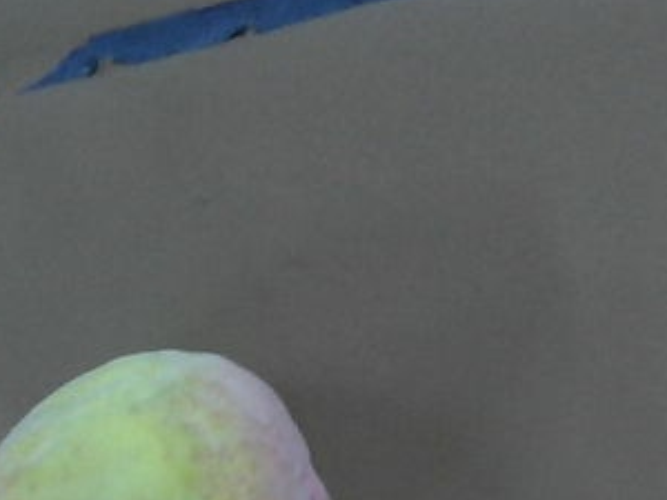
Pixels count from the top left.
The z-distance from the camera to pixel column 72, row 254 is 10.4 inches.
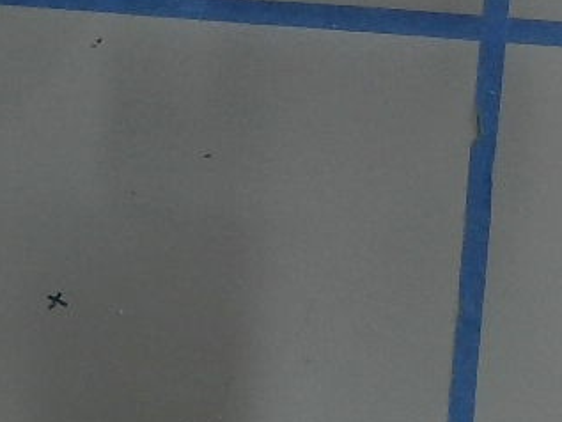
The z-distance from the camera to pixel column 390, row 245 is 13.1 inches.
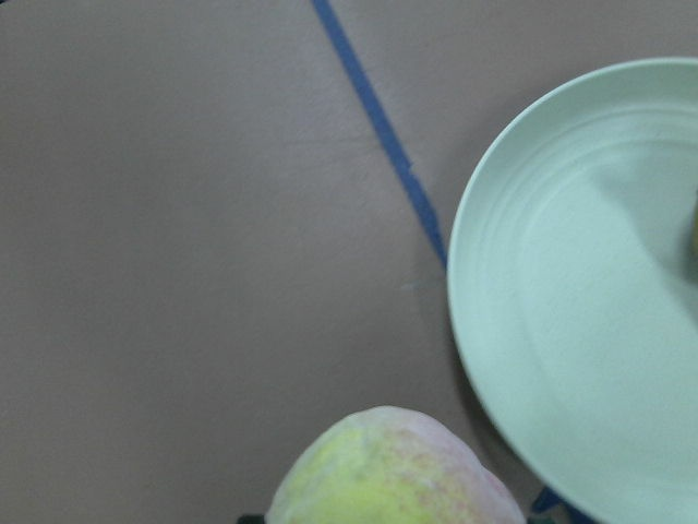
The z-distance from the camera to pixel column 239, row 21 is 12.4 inches.
